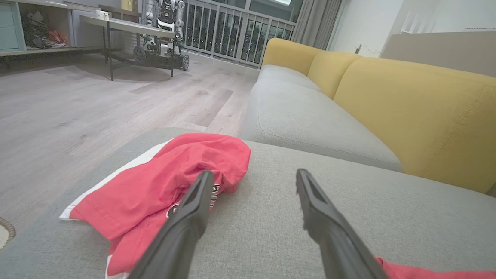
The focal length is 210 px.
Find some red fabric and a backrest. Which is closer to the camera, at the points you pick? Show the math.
Red fabric: pixel (124, 209), depth ≈ 21.1 cm
Backrest: pixel (445, 114), depth ≈ 65.6 cm
Depths: 21.1 < 65.6
Closer: red fabric
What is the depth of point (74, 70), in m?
1.776
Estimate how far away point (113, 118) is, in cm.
122.1
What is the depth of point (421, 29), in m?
1.563
